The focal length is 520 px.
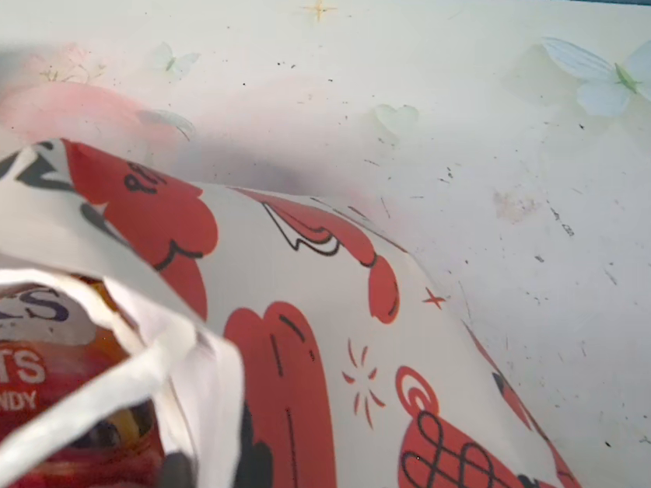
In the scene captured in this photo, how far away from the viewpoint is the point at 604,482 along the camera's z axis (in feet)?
1.13

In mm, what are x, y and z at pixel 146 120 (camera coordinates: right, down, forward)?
(-144, -93, 401)

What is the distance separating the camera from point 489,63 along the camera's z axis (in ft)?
1.56

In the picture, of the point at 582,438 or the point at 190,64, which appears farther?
the point at 190,64

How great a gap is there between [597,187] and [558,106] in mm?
71

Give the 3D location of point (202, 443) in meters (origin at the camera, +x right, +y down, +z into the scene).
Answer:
(-0.021, 0.030, 0.088)

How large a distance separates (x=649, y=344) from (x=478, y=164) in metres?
0.14

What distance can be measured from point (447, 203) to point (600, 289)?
0.10 meters

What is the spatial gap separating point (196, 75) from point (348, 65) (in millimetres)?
129

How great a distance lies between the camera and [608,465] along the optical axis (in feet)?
1.14

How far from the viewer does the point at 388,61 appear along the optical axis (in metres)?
0.46

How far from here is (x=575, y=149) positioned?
44.5 centimetres

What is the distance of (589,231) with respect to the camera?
0.41m

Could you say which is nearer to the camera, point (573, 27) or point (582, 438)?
point (582, 438)

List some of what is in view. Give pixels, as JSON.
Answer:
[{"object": "paper bag", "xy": [358, 337]}]

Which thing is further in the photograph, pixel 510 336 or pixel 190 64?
pixel 190 64

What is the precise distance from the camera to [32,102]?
0.39m

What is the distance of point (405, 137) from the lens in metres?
0.43
